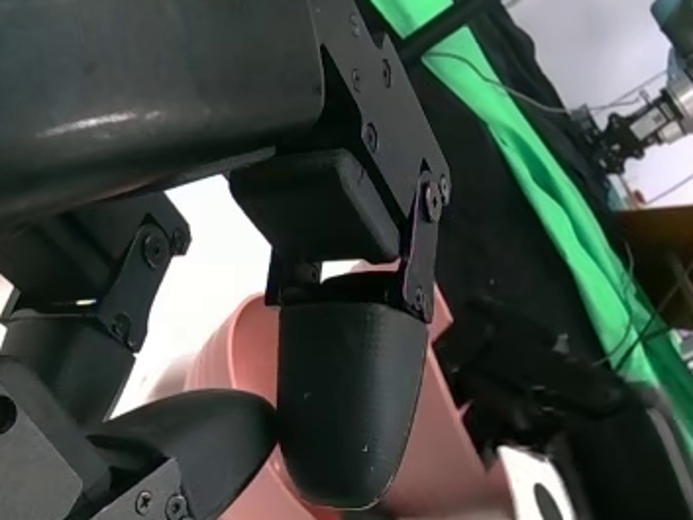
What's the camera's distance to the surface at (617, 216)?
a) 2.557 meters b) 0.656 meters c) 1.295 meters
c
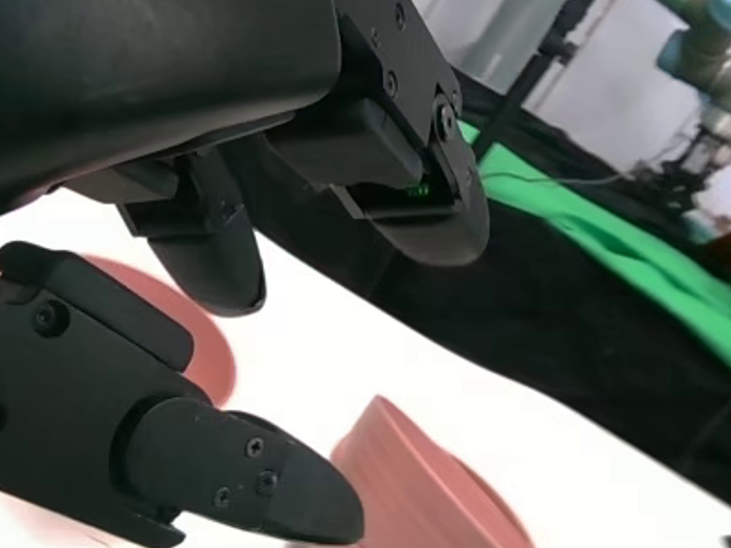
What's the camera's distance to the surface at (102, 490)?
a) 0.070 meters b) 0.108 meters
b
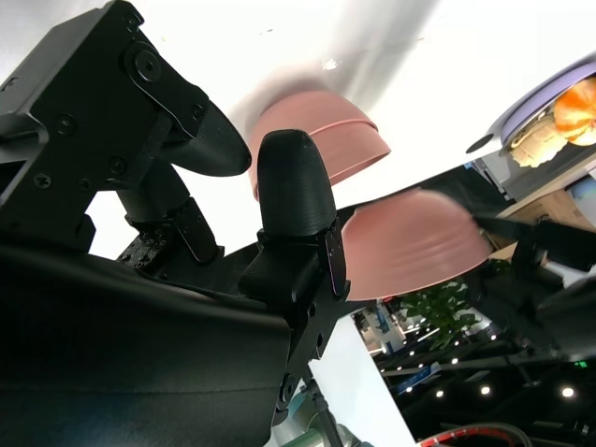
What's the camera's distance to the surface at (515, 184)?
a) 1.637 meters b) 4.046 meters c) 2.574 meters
a
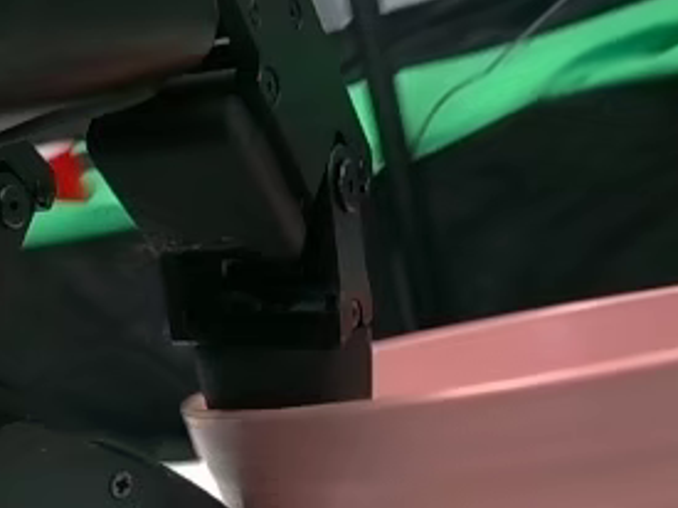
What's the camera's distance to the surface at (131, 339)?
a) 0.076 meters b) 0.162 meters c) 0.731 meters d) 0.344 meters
c
